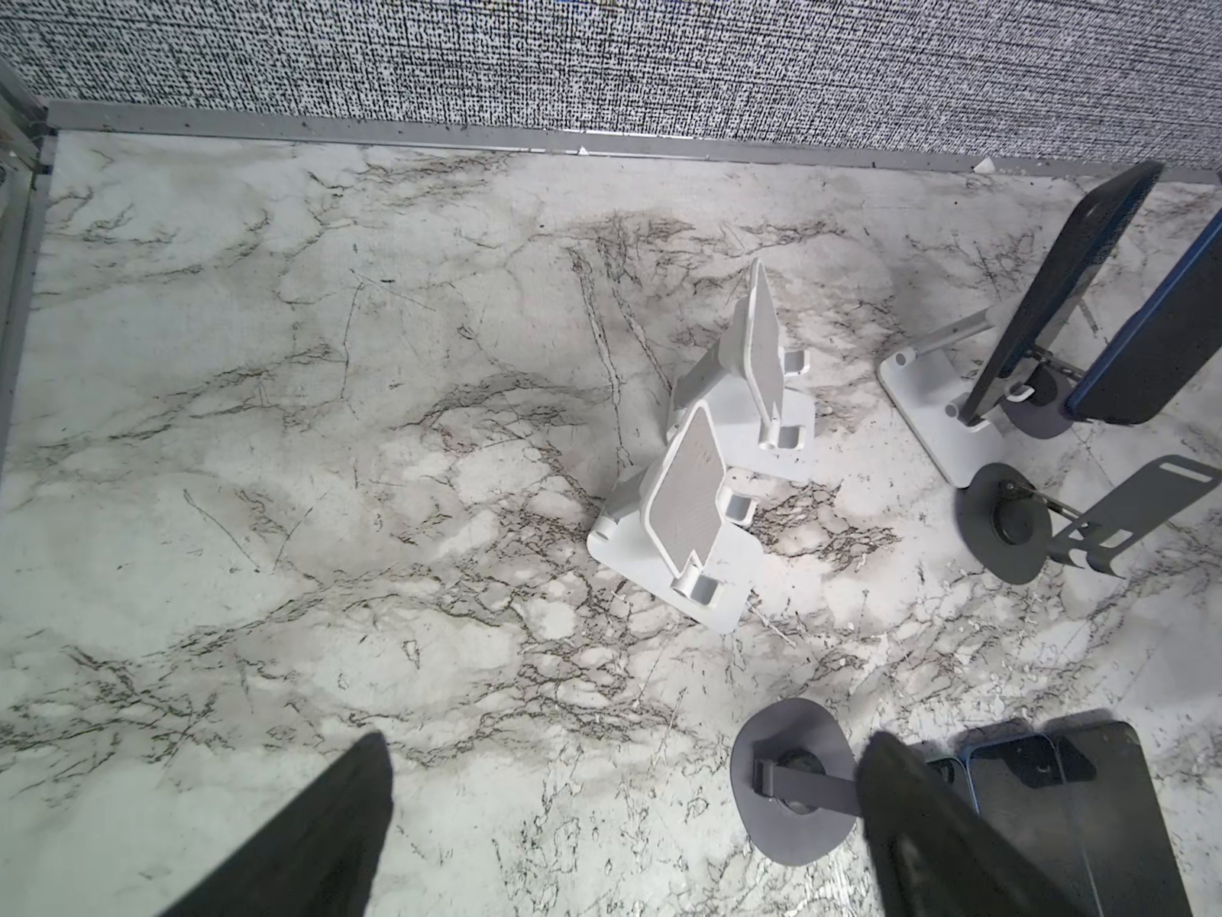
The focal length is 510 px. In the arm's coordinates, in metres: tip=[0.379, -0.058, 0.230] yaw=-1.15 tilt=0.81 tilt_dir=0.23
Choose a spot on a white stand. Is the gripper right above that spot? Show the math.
White stand: pixel (756, 374)
Where the gripper would land: (544, 690)
Gap right in the image ≈ 0.095 m
Gap up in the image ≈ 0.145 m
Image right, in the arm's axes = (cos(yaw), sin(yaw)) = (cos(-1.15), sin(-1.15)) = (0.408, -0.913)
Image up, in the arm's axes = (-sin(yaw), cos(yaw)) = (0.913, 0.408)
Move = gap right × image right + gap up × image up = 0.095 × (0.408, -0.913) + 0.145 × (0.913, 0.408) = (0.171, -0.028) m
Goal = tip + move = (0.379, -0.058) + (0.171, -0.028) = (0.550, -0.086) m
Distance to move = √(0.171² + (-0.028)²) = 0.173 m
Lined up (within 0.02 m)? 0.173 ≥ 0.02, so no
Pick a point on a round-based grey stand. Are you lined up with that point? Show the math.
Round-based grey stand: pixel (1006, 529)
Where the gripper would land: (544, 690)
Gap right in the image ≈ 0.338 m
Gap up in the image ≈ 0.100 m
Image right, in the arm's axes = (cos(yaw), sin(yaw)) = (cos(-1.15), sin(-1.15)) = (0.408, -0.913)
Image up, in the arm's axes = (-sin(yaw), cos(yaw)) = (0.913, 0.408)
Move = gap right × image right + gap up × image up = 0.338 × (0.408, -0.913) + 0.100 × (0.913, 0.408) = (0.229, -0.268) m
Goal = tip + move = (0.379, -0.058) + (0.229, -0.268) = (0.608, -0.326) m
Distance to move = √(0.229² + (-0.268)²) = 0.353 m
Lined up (within 0.02 m)? 0.353 ≥ 0.02, so no
